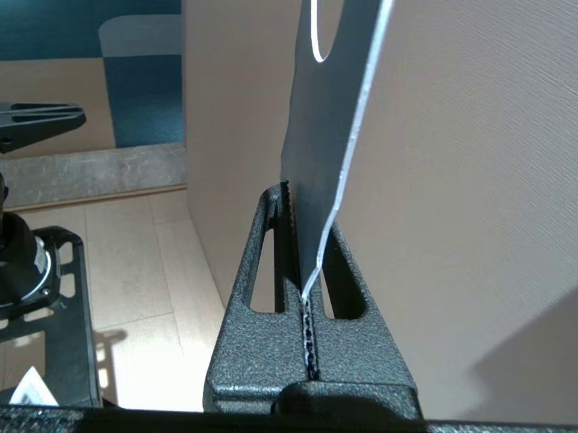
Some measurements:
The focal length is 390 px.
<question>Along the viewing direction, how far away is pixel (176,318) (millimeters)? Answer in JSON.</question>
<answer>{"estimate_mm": 991}</answer>
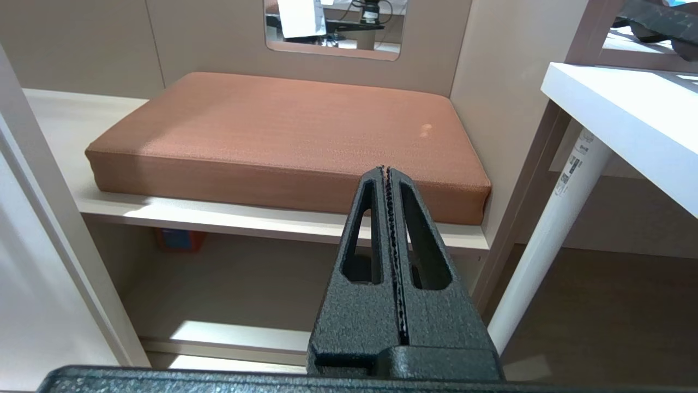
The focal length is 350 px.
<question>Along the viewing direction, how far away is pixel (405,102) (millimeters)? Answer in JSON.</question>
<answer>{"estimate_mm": 856}</answer>
